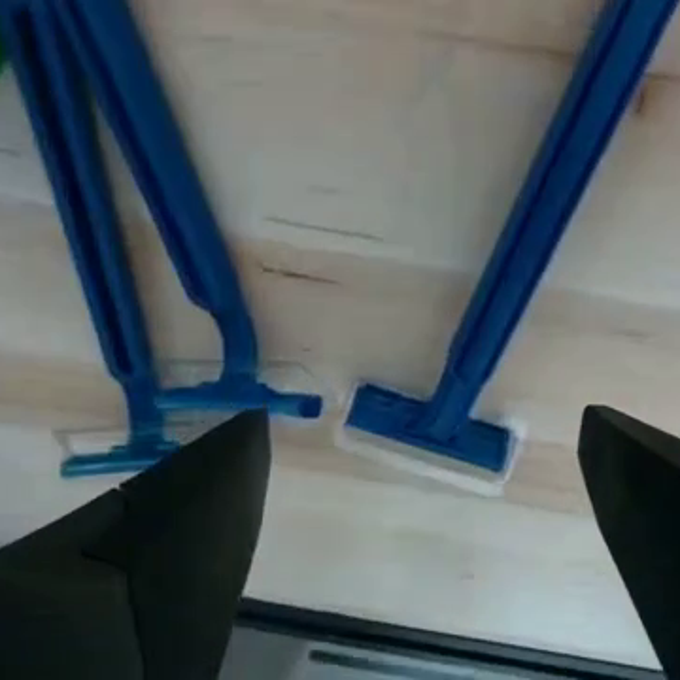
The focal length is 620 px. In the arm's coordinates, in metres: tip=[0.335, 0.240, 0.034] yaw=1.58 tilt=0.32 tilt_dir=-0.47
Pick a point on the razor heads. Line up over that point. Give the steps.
Razor heads: pixel (429, 433)
Going straight down, the gripper lands at: (449, 343)
Offset right in the image: about -0.002 m
Offset up in the image: about -0.026 m
Image right, in the arm's axes = (cos(yaw), sin(yaw)) = (cos(1.58), sin(1.58)) = (-0.009, 1.000)
Image up, in the arm's axes = (-sin(yaw), cos(yaw)) = (-1.000, -0.009)
Move = offset right * image right + offset up * image up = -0.002 * (-0.009, 1.000) + (-0.026) * (-1.000, -0.009) = (0.026, -0.002) m
New position = tip + move = (0.335, 0.240) + (0.026, -0.002) = (0.361, 0.238) m
Length of the move = sqrt(0.026^2 + (-0.002)^2) = 0.026 m
Lined up before the move (within 0.02 m)? 0.026 >= 0.02, so no
